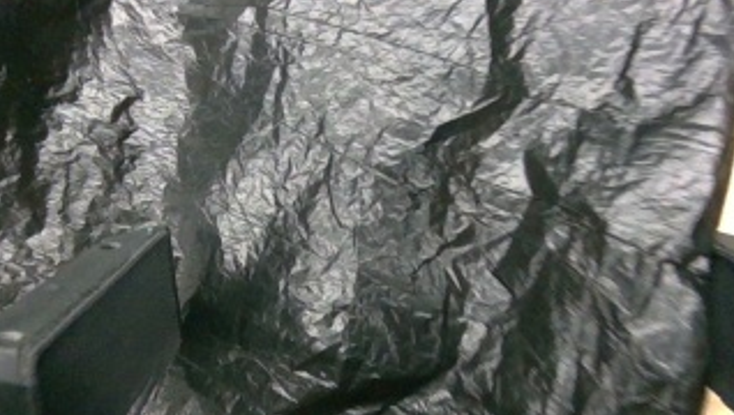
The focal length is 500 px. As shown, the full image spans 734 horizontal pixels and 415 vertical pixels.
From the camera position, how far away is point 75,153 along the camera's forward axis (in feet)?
0.316

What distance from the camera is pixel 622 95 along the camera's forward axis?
90 millimetres

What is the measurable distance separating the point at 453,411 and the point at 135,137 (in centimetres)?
7.8

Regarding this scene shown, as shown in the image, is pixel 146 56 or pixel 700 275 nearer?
pixel 700 275

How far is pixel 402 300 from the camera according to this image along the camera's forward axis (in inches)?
3.54

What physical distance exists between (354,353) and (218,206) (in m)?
0.037

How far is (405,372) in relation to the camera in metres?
0.089

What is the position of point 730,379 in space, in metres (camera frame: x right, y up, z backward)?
(0.055, -0.026, -0.074)

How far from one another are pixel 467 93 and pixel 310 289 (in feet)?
0.155

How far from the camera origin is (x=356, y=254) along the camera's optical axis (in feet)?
0.301

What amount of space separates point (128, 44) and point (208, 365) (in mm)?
66

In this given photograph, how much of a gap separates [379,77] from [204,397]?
0.068m

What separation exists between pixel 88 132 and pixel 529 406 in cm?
9.5

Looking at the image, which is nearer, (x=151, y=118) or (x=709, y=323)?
(x=709, y=323)

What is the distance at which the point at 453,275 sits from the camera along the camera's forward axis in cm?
9.0

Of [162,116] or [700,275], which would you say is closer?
[700,275]

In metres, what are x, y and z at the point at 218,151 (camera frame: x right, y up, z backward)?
(-0.029, 0.011, -0.096)

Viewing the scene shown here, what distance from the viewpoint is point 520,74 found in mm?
95

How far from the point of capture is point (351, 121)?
96 mm

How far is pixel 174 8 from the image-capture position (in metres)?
0.104

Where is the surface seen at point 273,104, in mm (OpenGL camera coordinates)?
(-18, 20, -98)
